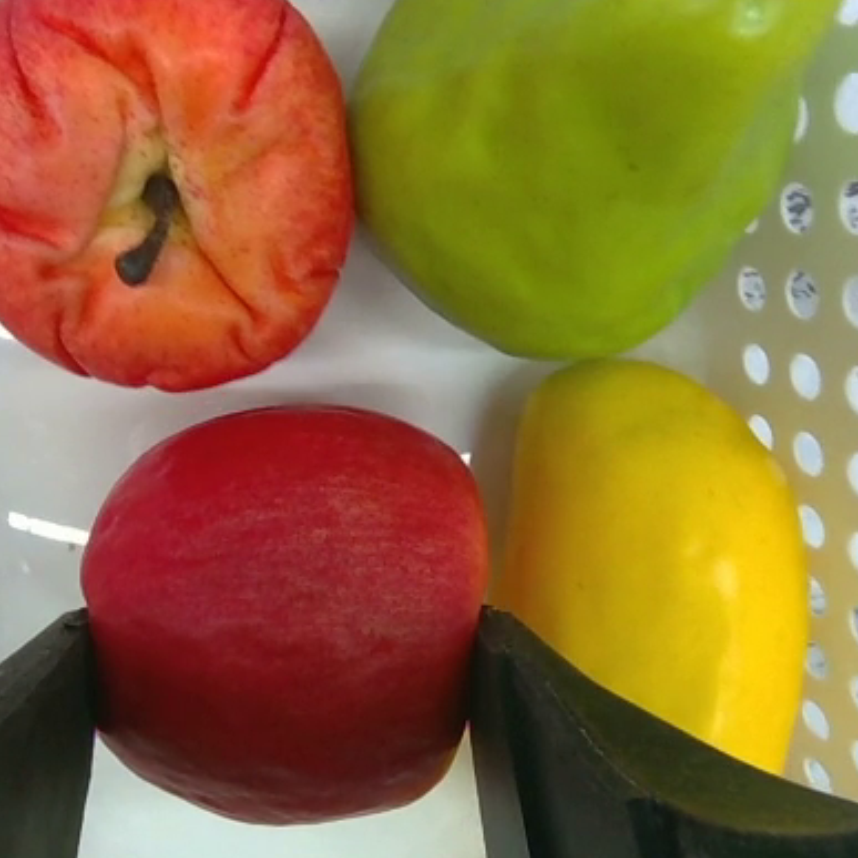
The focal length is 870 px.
With 12 o'clock as straight ahead, which is closer to the direction of the green fruit near column 573, row 149 for a viewer at the camera looking where it looks: 3 o'clock or 9 o'clock?
3 o'clock
Was the camera aimed too far right to have the yellow fruit near column 655, row 550 centred?
no
If my eyes are on the red apple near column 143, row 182 and I'm where the camera is, should I glance left or right to spot the green fruit near column 573, row 149?
right
Viewed upside down, would the red fruit near column 287, row 559 look higher in the photo than the red apple?
yes
To bring the yellow fruit near column 655, row 550 to the middle of the view, should the viewport pan left or right?
right
